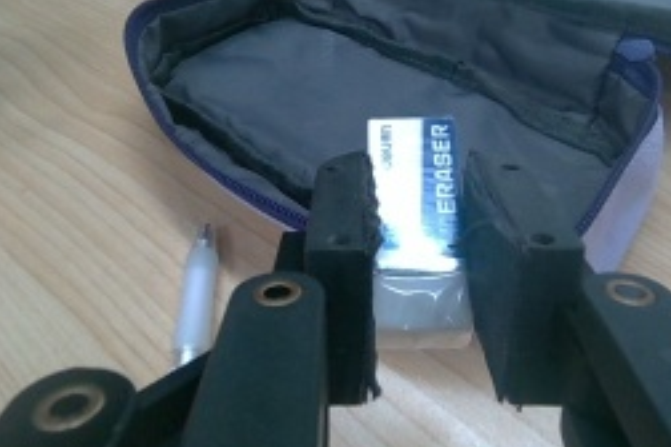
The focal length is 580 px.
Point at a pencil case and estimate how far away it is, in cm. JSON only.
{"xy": [480, 27], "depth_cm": 25.9}
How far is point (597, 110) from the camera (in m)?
0.23
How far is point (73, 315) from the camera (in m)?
0.20
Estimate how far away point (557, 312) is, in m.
0.07
